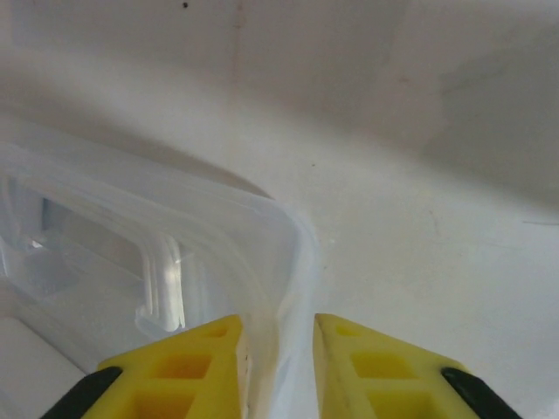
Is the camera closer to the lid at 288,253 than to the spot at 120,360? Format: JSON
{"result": false}
